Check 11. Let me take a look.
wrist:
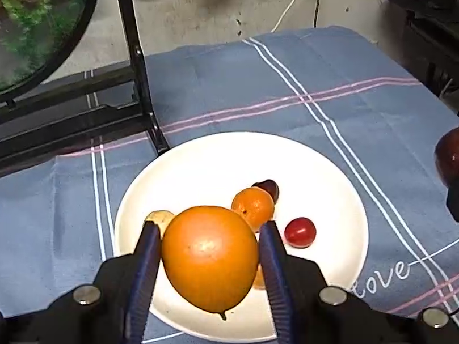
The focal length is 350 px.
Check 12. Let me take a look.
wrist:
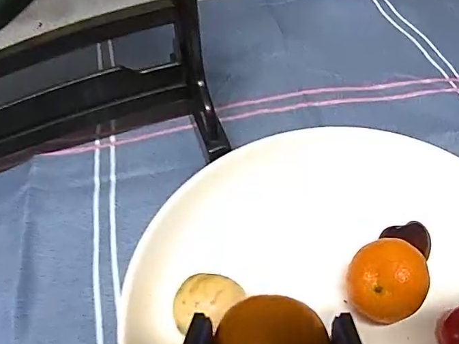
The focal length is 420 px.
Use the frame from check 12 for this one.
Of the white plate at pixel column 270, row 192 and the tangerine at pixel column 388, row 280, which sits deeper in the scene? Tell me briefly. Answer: I'd go with the white plate.
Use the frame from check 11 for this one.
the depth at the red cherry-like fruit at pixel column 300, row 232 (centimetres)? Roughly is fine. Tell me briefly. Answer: About 33 cm.
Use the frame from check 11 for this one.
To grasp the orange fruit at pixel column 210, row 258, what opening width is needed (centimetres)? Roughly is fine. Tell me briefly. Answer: Looks like 4 cm.
